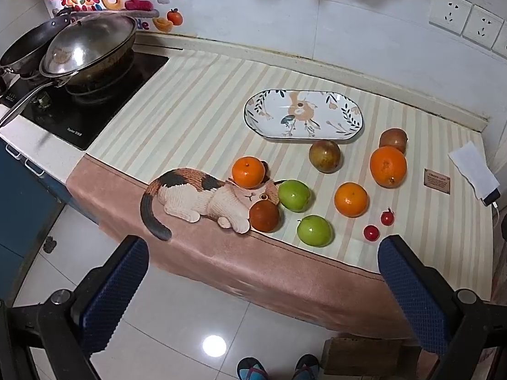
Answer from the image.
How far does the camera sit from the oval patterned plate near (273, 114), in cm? 66.1
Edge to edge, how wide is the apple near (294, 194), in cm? 5.9
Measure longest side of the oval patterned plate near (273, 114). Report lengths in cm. 28.0
